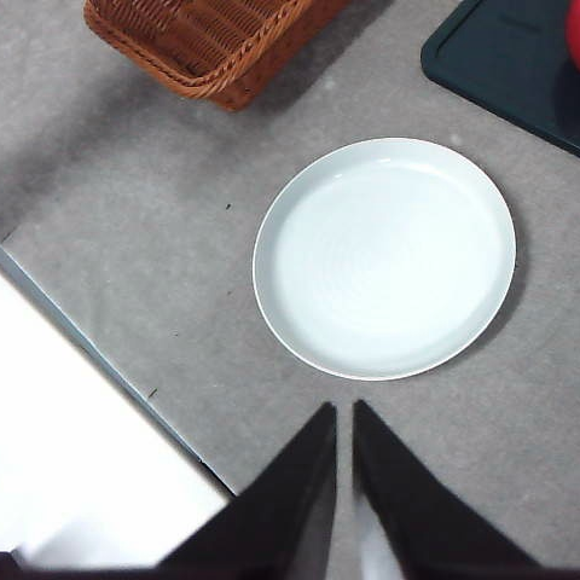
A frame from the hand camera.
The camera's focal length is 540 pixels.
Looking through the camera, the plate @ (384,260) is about 39.3 cm away.
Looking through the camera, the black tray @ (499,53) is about 43.3 cm away.
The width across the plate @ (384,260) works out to 18.5 cm.
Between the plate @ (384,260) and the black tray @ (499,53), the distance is 19.4 cm.
